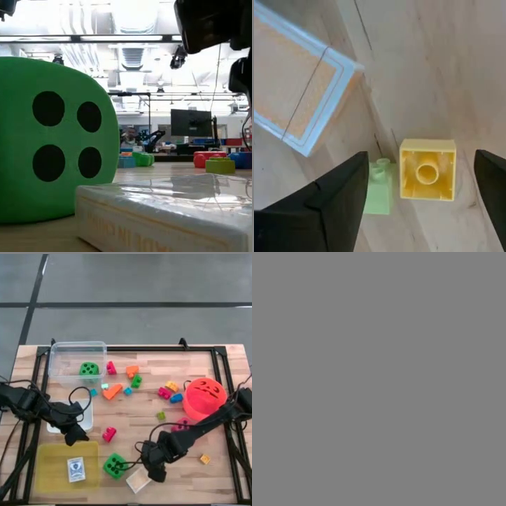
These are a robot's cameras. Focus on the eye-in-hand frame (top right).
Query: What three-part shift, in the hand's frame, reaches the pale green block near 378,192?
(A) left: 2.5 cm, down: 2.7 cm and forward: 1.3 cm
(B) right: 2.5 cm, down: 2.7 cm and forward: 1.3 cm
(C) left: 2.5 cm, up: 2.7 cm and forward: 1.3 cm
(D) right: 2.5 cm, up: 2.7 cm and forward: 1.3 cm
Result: (A)
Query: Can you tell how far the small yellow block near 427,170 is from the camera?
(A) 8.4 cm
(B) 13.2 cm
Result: (B)
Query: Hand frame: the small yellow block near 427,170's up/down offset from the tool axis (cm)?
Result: down: 1.5 cm
